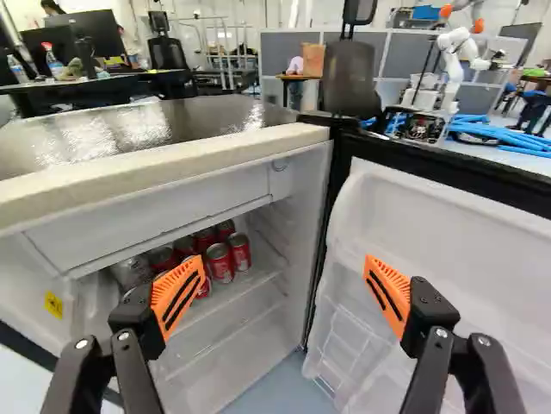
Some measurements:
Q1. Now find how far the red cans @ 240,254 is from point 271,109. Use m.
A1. 0.345 meters.

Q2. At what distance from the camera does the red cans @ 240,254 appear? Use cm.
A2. 53.4 centimeters.

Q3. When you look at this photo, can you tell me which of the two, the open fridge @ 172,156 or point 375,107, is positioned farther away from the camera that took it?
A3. Point 375,107.

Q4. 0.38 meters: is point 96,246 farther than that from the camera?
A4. No.

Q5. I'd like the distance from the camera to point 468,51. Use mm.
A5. 2016 millimeters.

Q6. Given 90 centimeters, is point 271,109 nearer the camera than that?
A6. Yes.

